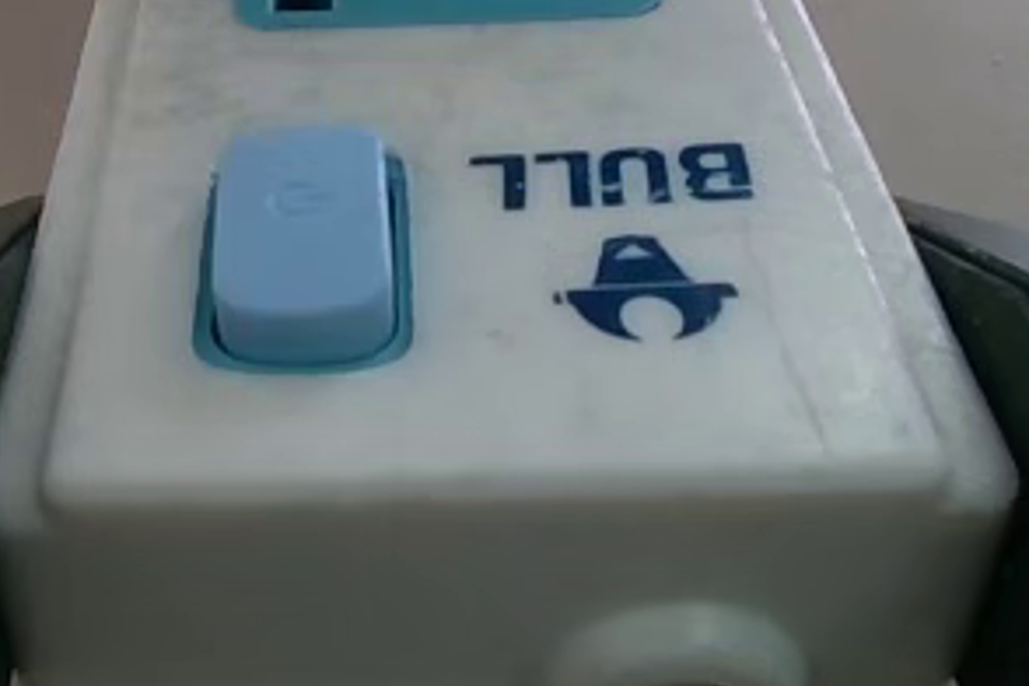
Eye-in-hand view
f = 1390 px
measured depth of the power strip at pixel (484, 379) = 7.8 cm.
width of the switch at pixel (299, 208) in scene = 1.1 cm.
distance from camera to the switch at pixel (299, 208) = 8.4 cm.
